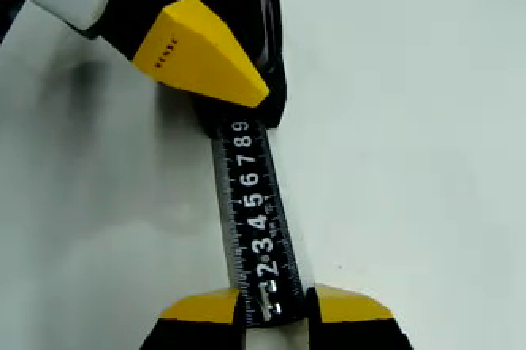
Do you know how wide the tape measure is? Report lengths in cm.
2.4 cm
Camera-to-tape measure range? Report lengths in cm.
12.3 cm
